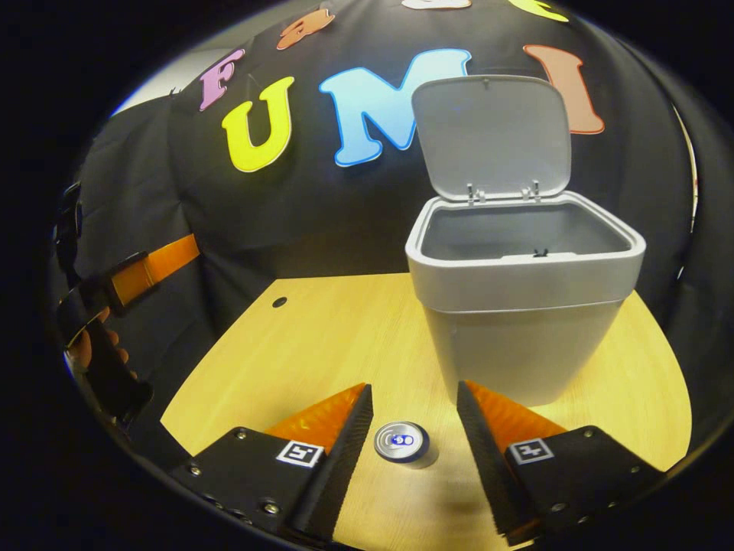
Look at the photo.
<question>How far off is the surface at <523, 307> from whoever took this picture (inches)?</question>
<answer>The surface at <523, 307> sits about 5.8 in away.</answer>
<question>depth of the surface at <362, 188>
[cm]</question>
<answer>I'd say 51.0 cm.</answer>
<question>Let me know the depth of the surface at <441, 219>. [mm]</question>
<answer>298 mm or so.</answer>
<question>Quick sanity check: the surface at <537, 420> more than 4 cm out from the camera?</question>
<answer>yes</answer>
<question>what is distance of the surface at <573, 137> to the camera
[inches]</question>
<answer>Roughly 10.7 in.</answer>
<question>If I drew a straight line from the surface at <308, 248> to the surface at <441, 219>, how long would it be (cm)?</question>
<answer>approx 45.4 cm</answer>
